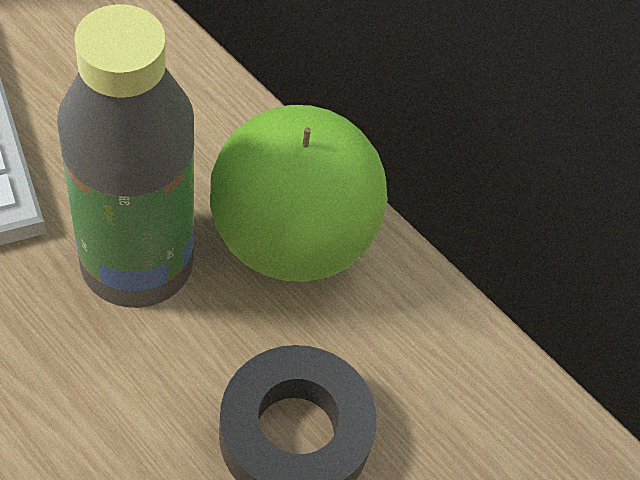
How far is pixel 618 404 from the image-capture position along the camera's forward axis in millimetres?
1147

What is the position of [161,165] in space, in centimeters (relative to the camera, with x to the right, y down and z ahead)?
(-5.7, -2.7, 41.2)

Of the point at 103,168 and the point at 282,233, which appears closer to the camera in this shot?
the point at 103,168

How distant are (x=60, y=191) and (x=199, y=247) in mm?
69

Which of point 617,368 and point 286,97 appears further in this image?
point 286,97

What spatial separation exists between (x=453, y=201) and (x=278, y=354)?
0.727m

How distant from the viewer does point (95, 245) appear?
1.497 feet

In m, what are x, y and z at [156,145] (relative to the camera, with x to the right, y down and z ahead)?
(-0.058, -0.033, 0.406)

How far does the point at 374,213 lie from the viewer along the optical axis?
0.472m

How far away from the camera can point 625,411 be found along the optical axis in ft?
3.754

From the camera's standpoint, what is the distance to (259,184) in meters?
0.456

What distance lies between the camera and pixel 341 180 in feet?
1.505

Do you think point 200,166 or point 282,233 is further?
point 200,166

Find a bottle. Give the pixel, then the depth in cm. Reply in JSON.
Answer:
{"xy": [128, 160], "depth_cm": 40.5}

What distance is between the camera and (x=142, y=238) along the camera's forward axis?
447 millimetres

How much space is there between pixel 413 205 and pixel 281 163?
78.9 cm

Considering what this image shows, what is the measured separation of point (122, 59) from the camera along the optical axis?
0.379 meters

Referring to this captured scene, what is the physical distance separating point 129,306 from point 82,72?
13.6 cm
